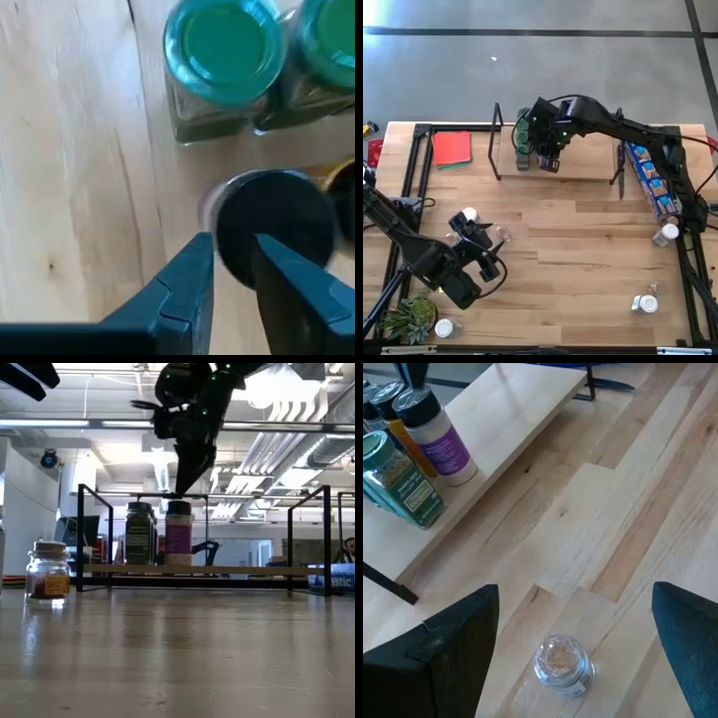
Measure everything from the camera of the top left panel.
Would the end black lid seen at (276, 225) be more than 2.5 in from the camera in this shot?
yes
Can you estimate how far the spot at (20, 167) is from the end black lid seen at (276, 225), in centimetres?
21.8 cm
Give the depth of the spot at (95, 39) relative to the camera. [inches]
11.1 in
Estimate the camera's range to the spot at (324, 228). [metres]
0.122 m
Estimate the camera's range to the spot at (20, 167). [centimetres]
27.8 cm
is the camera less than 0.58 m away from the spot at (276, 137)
yes
